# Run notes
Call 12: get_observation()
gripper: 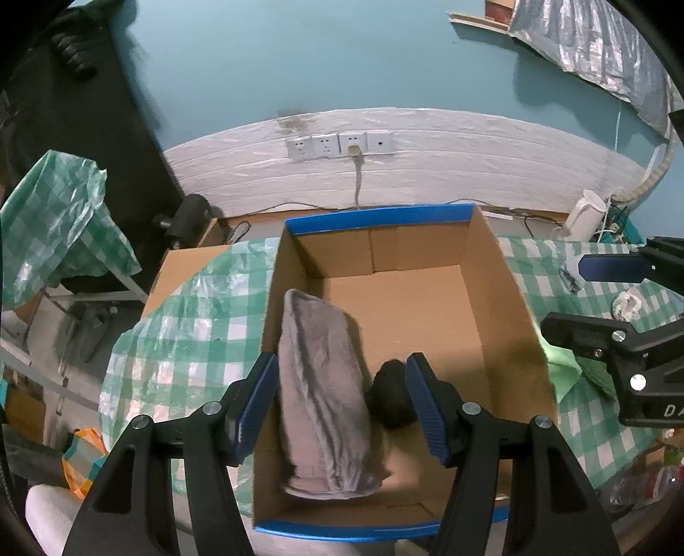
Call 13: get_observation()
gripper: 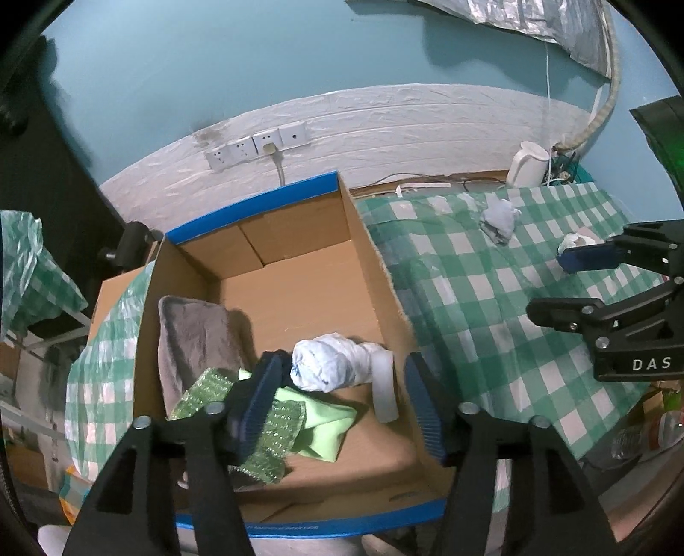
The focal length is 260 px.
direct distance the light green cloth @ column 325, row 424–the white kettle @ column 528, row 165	37.9 inches
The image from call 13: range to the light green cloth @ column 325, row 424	8.0 inches
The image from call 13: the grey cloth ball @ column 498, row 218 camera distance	11.3 inches
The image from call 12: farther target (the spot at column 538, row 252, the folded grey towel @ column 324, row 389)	The spot at column 538, row 252
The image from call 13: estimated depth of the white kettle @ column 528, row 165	25.8 inches
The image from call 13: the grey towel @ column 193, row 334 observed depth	9.0 inches
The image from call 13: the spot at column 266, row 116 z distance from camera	25.0 inches
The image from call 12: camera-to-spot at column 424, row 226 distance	11.4 inches
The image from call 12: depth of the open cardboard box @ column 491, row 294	9.8 inches
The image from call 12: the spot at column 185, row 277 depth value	15.4 inches
